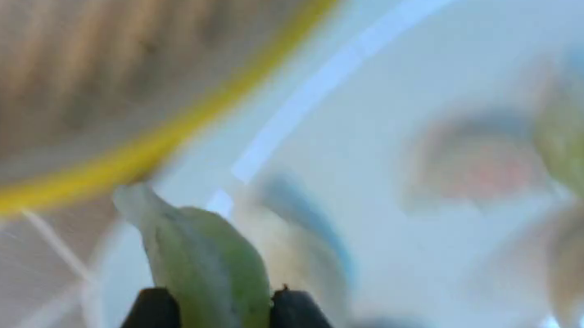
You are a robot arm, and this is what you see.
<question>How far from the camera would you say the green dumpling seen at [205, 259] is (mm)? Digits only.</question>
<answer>111</answer>
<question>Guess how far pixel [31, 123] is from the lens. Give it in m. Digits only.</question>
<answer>0.214</answer>
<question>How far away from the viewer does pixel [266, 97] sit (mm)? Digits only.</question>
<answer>231</answer>
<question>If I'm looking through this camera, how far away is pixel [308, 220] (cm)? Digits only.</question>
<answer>24.3</answer>
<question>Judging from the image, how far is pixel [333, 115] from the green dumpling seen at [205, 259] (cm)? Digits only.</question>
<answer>13.2</answer>
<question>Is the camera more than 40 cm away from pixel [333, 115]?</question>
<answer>No</answer>
